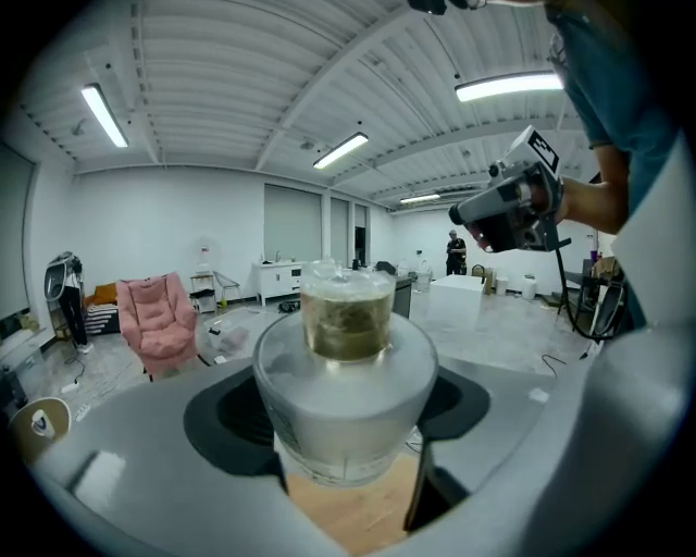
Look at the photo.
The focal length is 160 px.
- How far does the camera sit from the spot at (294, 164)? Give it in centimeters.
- It's about 307 cm away.
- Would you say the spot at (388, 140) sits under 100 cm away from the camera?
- No
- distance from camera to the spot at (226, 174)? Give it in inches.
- The camera is 99 in from the spot at (226, 174).
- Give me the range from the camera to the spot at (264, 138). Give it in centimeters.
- Looks like 205 cm.
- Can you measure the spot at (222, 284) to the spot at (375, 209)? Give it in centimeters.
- ~509 cm
